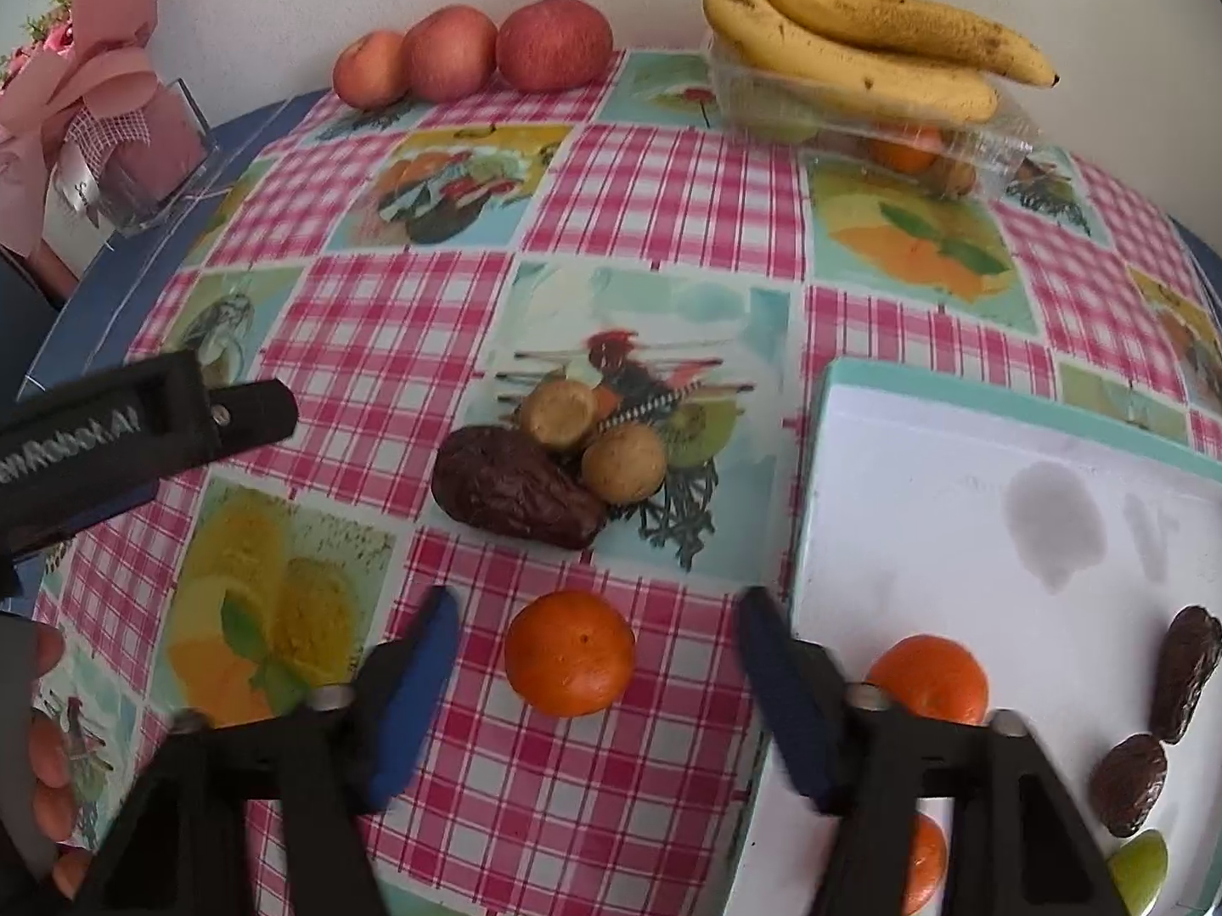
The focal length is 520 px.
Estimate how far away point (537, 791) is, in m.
0.137
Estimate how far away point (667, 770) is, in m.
0.136
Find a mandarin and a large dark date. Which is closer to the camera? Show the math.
Mandarin: at (571, 653), depth ≈ 12.7 cm
Large dark date: at (511, 498), depth ≈ 15.2 cm
Comparison: 12.7 < 15.2
Closer to the camera: mandarin
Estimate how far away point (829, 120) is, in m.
0.193
